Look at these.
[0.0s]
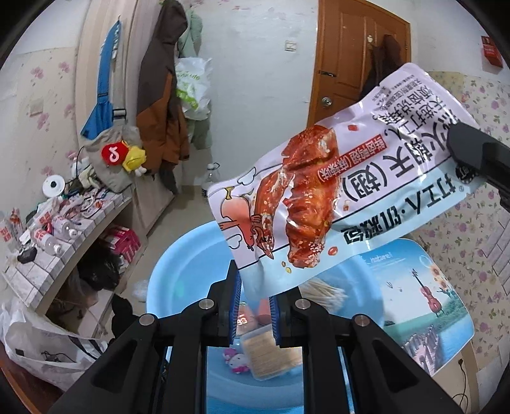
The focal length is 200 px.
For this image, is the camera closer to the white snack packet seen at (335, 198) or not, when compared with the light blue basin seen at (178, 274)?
Yes.
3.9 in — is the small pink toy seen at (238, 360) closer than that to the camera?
No.
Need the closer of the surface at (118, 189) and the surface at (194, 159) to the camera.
The surface at (118, 189).
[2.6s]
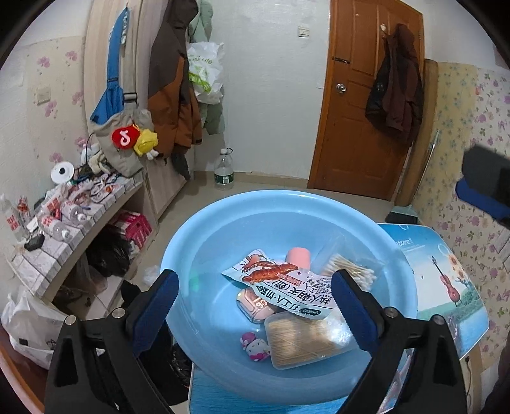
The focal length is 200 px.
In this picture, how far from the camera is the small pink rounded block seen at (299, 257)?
10.3 in.
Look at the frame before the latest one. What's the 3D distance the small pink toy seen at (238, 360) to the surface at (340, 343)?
6.7 in.
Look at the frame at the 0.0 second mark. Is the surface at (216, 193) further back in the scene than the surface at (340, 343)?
Yes.
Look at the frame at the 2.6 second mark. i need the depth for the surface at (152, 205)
40.0 in.
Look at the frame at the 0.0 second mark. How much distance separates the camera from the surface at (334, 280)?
9.6 in.
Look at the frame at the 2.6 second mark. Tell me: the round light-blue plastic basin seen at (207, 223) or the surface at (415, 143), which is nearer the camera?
The round light-blue plastic basin seen at (207, 223).
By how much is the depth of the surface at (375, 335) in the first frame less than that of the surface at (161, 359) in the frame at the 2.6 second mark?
14.0 in.
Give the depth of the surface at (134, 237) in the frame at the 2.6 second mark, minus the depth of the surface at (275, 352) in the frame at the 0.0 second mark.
27.2 in.
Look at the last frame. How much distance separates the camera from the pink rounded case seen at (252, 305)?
8.0 in.
